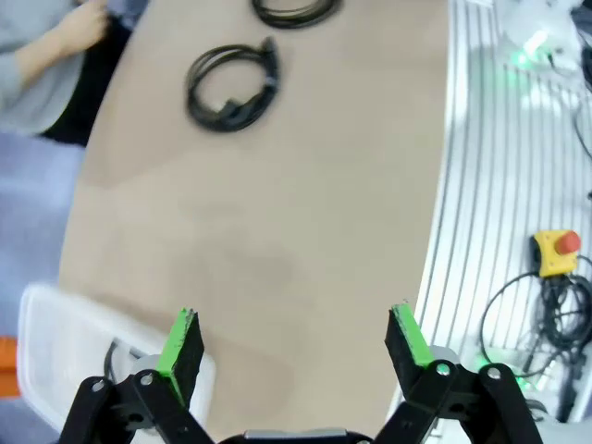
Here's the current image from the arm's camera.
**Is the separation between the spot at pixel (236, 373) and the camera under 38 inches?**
Yes.

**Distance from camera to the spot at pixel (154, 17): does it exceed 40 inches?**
No.

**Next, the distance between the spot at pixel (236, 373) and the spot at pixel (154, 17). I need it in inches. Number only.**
26.6

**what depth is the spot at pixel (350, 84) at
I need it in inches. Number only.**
18.3

